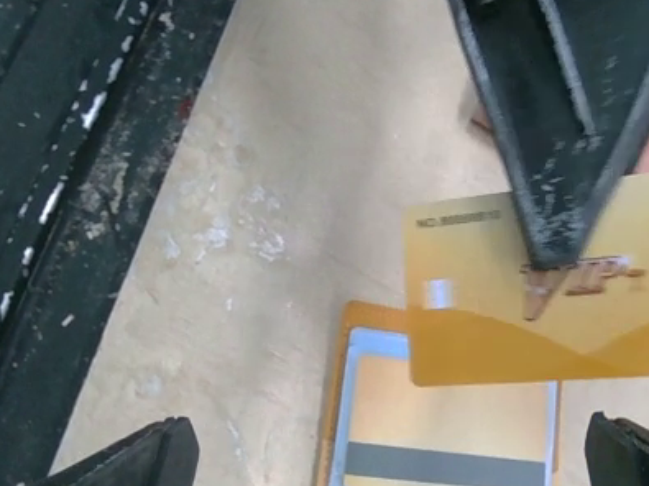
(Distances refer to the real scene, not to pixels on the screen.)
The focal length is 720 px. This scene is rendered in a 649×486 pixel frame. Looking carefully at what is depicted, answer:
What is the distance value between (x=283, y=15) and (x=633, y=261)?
9.34 inches

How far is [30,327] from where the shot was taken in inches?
11.49

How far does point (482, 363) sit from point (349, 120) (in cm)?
18.0

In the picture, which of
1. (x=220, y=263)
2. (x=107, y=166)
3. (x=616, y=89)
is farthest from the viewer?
(x=107, y=166)

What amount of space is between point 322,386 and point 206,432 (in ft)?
0.16

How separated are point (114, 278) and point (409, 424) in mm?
139

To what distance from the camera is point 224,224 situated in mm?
315

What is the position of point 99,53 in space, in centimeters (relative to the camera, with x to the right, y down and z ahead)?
(-9.8, -8.3, 33.0)

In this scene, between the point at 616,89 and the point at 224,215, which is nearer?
the point at 616,89

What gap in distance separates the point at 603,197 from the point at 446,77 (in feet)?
0.65

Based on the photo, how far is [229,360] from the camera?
295 millimetres

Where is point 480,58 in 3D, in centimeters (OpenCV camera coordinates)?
(4.1, -4.8, 18.4)

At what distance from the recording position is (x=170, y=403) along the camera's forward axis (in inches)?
11.22

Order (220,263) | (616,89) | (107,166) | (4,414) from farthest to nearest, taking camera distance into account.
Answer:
(107,166) > (220,263) > (4,414) > (616,89)

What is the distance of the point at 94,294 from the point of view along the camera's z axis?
0.31 metres

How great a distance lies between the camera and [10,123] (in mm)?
311

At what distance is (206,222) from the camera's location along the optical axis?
12.37 inches

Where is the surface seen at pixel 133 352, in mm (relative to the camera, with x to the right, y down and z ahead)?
(-75, 44, 290)

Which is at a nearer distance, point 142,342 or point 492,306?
point 492,306

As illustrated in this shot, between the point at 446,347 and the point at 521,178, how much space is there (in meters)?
0.05

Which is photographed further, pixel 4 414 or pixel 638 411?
pixel 638 411

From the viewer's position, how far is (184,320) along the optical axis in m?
0.30

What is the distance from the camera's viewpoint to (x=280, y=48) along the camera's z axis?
0.35 m
